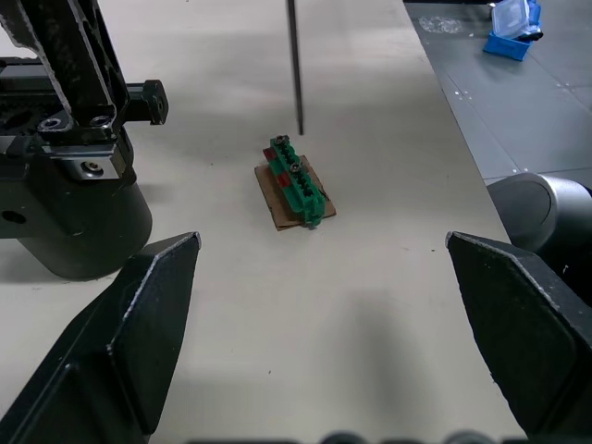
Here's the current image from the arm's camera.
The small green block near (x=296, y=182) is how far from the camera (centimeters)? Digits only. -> 15.7
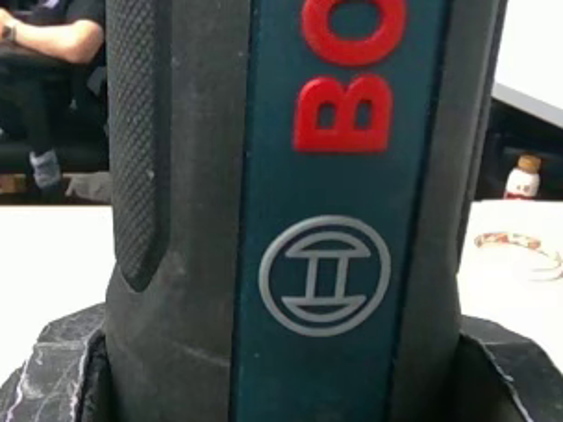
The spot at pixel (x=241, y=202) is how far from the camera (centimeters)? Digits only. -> 6.2
